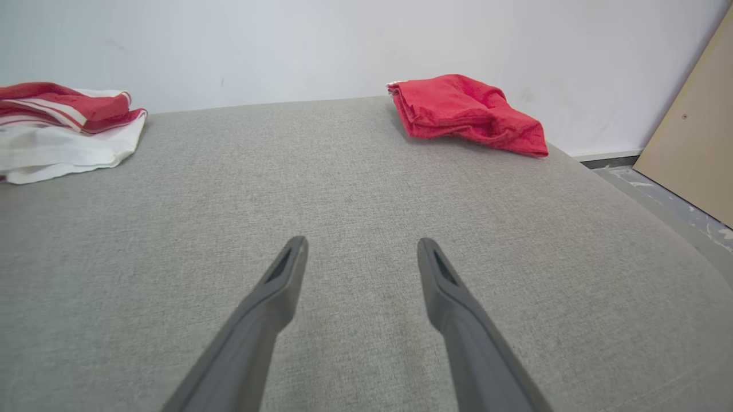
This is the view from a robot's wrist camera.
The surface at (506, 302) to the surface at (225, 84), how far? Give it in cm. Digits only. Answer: 62.0
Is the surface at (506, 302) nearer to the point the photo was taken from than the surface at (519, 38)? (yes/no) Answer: yes
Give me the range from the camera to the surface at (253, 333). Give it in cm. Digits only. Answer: 6.7
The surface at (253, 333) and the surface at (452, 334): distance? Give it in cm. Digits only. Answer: 5.1
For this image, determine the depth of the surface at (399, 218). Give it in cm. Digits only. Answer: 21.4
